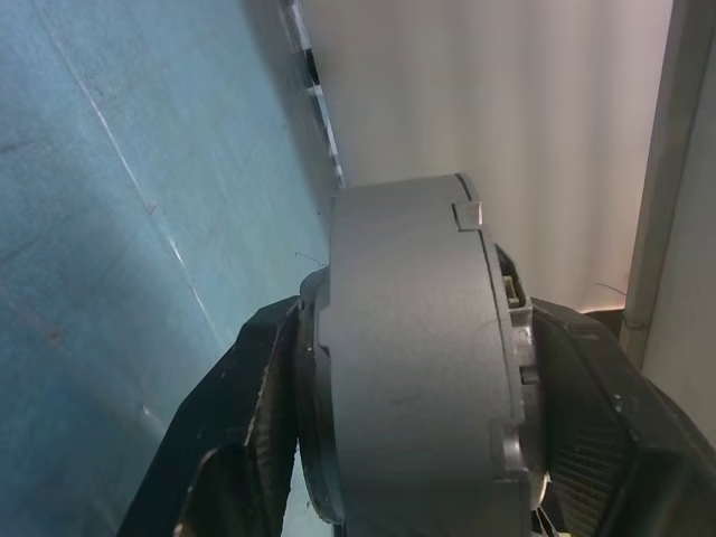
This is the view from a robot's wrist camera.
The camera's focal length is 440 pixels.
As far as I can tell, the surface at [656, 398] is 62 millimeters from the camera.
As far as I can tell, the surface at [562, 331] is 75 millimeters from the camera.
As far as I can tell, the surface at [282, 489] is 76 millimeters from the camera.
The distance between the lens and the surface at [604, 385] is 63 millimeters.
The surface at [543, 415] appears at a camera distance of 77 millimeters.
The surface at [282, 489] and the surface at [543, 415] are 47 millimeters apart.
The camera sees the surface at [486, 497] at a depth of 68 millimeters.
Relative to the camera, the surface at [547, 413] sits at a depth of 76 millimeters.
